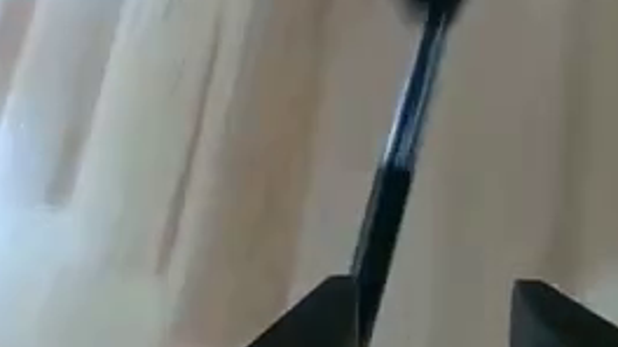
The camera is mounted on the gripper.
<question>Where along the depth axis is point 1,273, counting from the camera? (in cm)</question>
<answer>Roughly 27.6 centimeters from the viewpoint.</answer>
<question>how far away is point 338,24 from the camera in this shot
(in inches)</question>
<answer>I'd estimate 10.3 inches.</answer>
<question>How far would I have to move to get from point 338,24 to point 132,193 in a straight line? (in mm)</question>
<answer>It comes to 92 millimeters.</answer>
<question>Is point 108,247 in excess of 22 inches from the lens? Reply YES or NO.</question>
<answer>NO</answer>
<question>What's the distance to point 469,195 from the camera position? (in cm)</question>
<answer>Approximately 22.2 centimeters.</answer>
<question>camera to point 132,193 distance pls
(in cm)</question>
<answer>26.8 centimeters from the camera.</answer>
